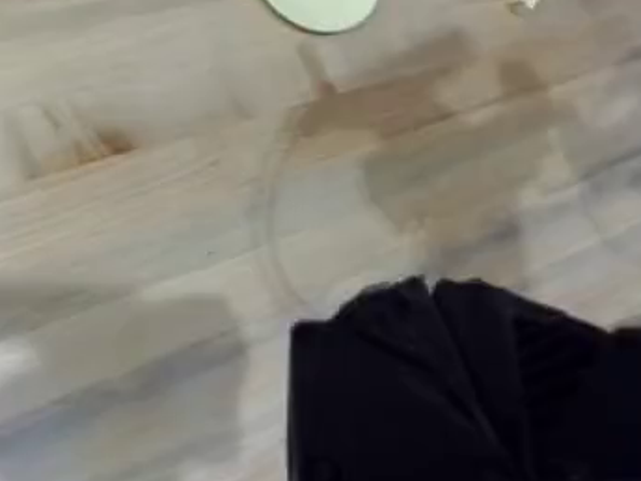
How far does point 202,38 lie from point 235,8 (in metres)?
0.038

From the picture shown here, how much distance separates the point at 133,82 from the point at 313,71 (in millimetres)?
140

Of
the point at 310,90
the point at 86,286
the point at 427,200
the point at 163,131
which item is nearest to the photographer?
the point at 86,286

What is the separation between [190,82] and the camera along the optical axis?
1.570 feet

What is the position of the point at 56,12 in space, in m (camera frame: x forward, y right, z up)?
(0.444, -0.177, 0.153)

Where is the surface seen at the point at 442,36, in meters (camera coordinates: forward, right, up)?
(0.581, 0.102, 0.172)

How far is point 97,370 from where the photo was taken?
425 millimetres

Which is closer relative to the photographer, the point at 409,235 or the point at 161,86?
the point at 161,86

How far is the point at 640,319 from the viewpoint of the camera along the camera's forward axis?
63.7 centimetres

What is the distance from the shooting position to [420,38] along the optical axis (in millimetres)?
571

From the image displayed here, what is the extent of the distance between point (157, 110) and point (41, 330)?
16.7 centimetres

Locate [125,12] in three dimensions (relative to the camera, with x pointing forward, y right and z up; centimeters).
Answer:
(46.5, -13.6, 15.9)

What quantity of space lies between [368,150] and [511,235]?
14.9cm

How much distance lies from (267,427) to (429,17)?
358 mm

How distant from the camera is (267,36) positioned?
510mm

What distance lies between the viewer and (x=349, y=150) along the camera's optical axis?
0.528 m

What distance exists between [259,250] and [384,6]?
0.762ft

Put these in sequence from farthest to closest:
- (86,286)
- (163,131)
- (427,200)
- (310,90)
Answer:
(427,200) → (310,90) → (163,131) → (86,286)

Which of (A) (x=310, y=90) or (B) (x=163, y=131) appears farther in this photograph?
(A) (x=310, y=90)

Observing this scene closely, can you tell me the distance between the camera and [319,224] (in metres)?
0.508

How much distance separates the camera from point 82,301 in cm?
42.7

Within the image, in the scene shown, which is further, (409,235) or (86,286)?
(409,235)

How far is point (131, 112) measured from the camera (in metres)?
0.457
